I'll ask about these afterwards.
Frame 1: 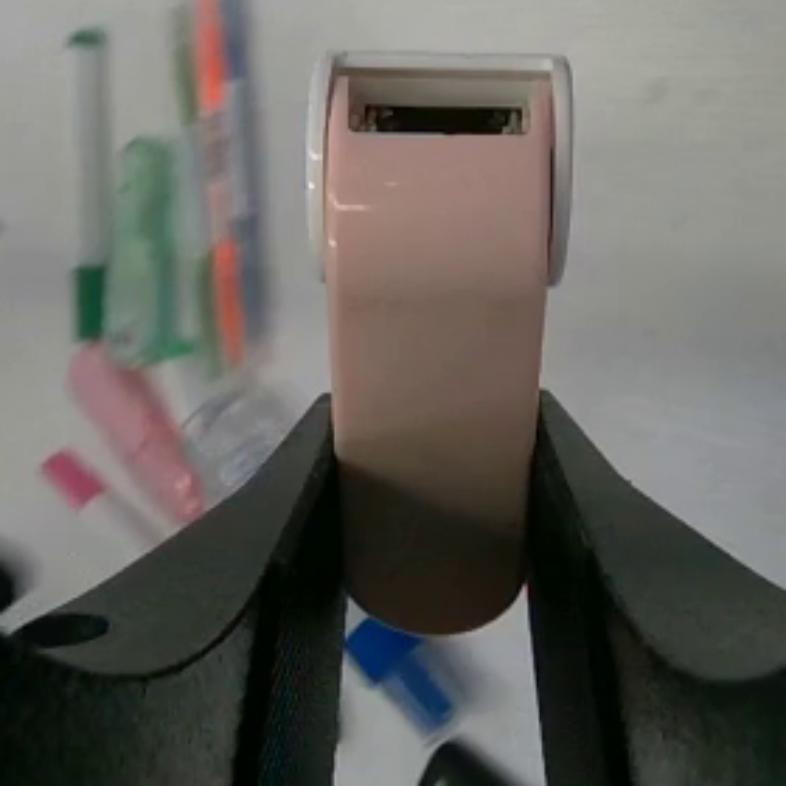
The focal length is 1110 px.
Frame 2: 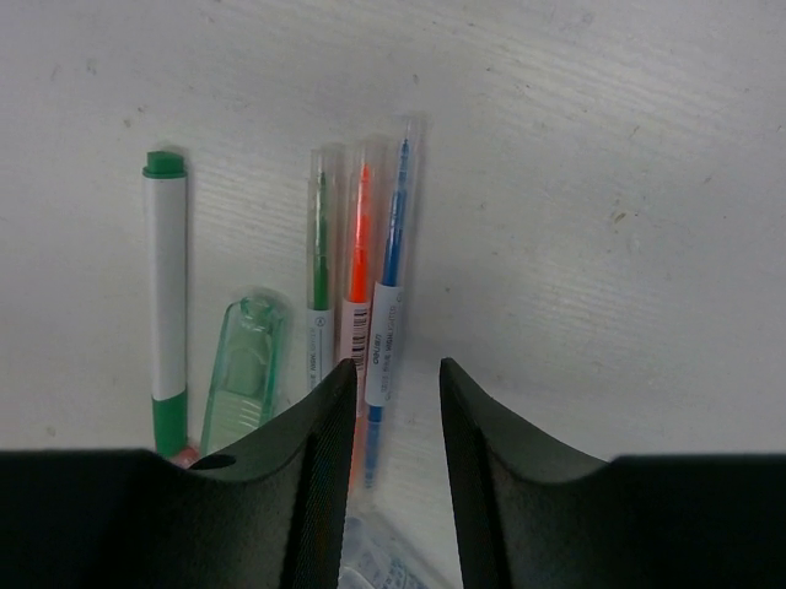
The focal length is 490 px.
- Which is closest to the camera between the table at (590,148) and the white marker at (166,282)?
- The table
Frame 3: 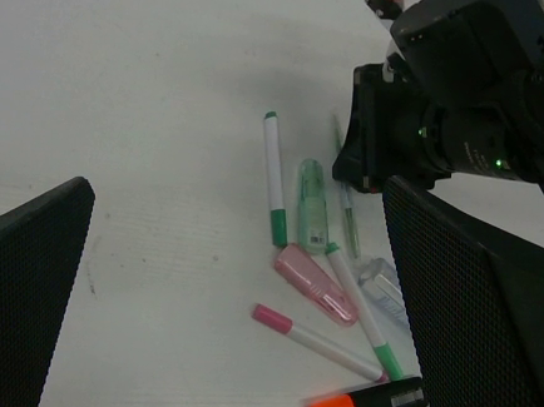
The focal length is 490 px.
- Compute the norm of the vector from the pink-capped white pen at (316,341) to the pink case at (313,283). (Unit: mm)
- 45 mm
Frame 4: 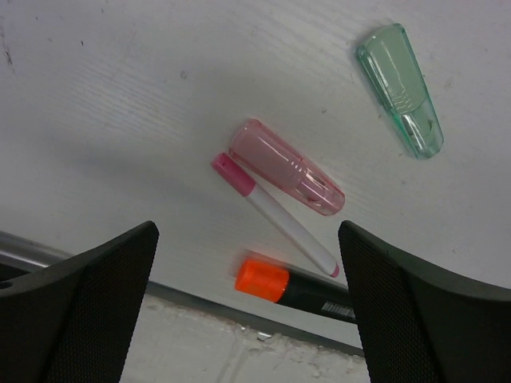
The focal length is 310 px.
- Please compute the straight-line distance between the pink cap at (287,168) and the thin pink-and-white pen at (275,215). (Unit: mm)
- 36 mm
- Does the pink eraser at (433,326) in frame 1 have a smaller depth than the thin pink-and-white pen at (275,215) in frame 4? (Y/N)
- Y
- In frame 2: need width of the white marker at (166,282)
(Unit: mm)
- 12 mm
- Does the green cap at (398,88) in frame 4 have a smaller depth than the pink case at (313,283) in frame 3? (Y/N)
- Y
